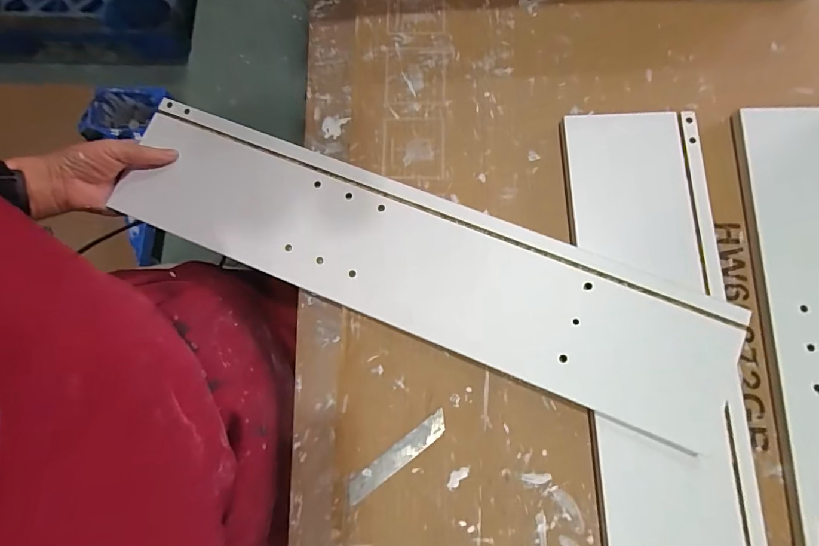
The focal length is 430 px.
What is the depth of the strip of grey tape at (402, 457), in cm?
35.9
